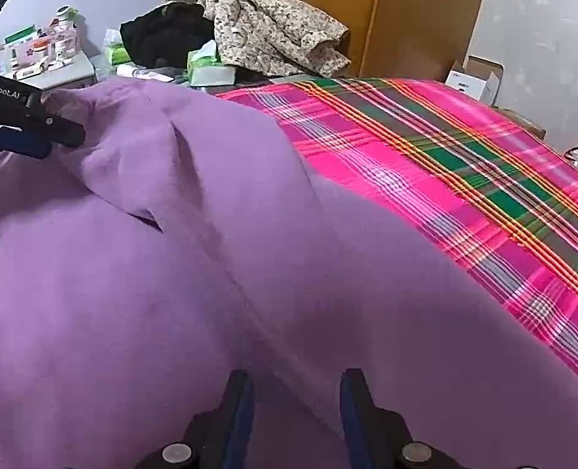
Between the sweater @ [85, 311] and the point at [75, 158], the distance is 14 centimetres.
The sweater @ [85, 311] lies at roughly 17 centimetres from the camera.
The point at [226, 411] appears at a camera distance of 9 centimetres.
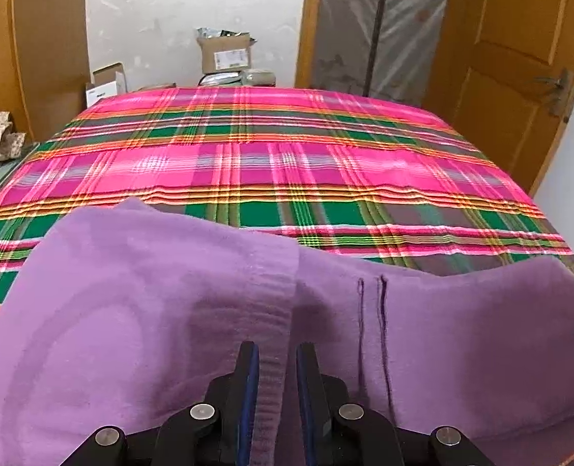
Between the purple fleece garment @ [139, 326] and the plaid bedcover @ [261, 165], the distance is 24 centimetres.
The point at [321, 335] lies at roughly 16 centimetres from the camera.
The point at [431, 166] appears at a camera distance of 41 centimetres.
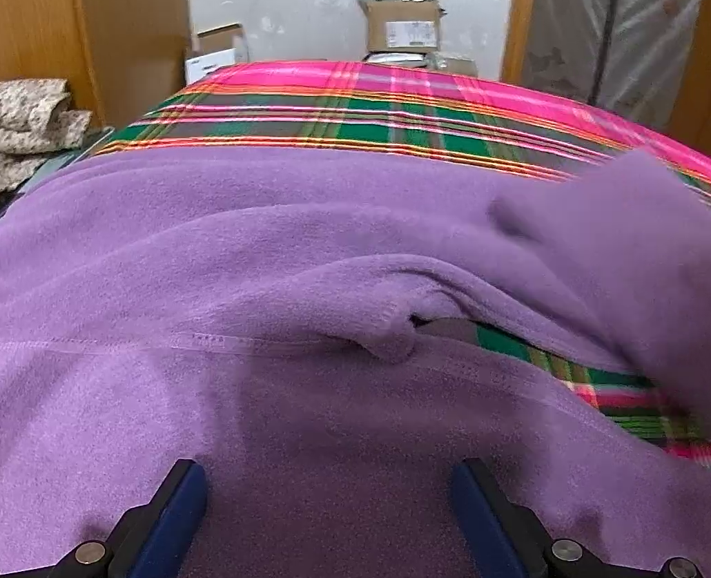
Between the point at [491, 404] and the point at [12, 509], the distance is 16 centimetres.
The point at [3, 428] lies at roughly 10 centimetres from the camera.
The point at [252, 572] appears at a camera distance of 9 centimetres.
